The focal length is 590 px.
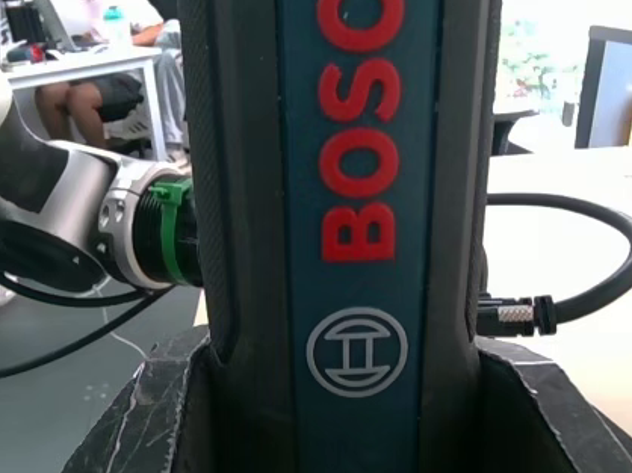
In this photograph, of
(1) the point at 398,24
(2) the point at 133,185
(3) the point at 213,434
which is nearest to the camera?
(1) the point at 398,24

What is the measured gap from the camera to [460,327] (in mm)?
70

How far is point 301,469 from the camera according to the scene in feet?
0.236

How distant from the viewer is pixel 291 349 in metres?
0.067

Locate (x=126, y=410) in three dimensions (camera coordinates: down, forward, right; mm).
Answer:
(20, 68, -22)

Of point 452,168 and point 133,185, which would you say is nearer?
point 452,168

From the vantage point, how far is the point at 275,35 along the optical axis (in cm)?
6.0

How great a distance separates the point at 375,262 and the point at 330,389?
0.016 m

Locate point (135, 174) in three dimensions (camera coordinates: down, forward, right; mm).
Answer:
(-32, 304, -93)

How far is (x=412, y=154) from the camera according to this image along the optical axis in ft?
0.206

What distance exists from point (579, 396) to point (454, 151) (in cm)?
3.2

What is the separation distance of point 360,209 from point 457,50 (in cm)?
1.9

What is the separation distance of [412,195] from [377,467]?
1.37 inches

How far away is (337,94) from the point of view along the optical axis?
61 millimetres

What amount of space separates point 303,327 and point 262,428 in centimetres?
1.6

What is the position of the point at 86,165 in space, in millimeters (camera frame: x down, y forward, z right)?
(-36, 302, -117)

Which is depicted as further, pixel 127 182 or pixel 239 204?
pixel 127 182

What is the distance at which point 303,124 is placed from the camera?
61mm

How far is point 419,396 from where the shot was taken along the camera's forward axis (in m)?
0.071

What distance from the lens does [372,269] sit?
65mm

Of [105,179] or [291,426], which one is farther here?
[105,179]

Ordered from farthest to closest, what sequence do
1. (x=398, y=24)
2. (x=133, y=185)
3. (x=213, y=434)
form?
(x=133, y=185), (x=213, y=434), (x=398, y=24)
